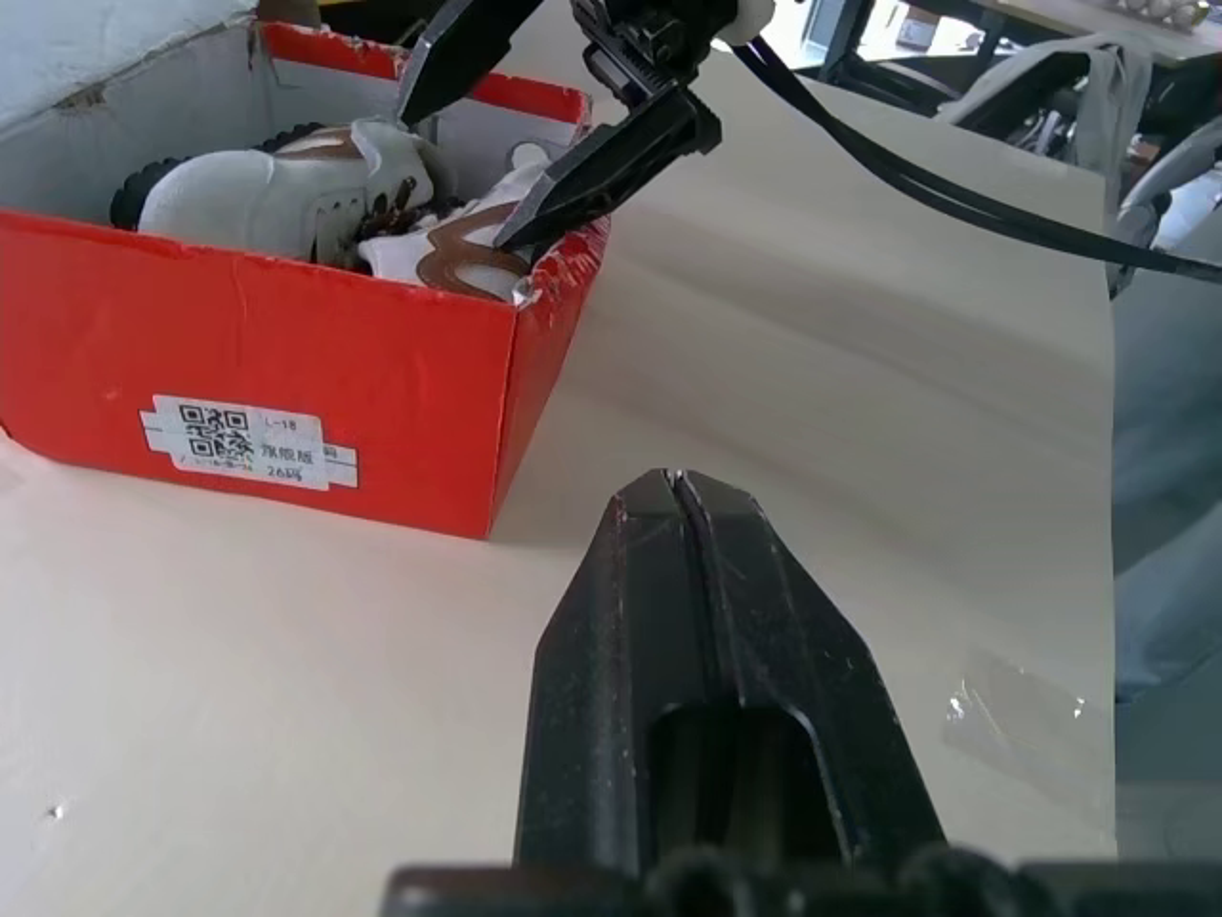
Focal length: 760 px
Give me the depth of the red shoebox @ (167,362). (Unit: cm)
around 20.0 cm

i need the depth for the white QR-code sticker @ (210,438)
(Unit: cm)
around 21.9 cm

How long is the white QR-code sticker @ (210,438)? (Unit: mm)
around 62 mm

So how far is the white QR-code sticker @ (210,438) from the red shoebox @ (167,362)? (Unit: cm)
around 2.7 cm

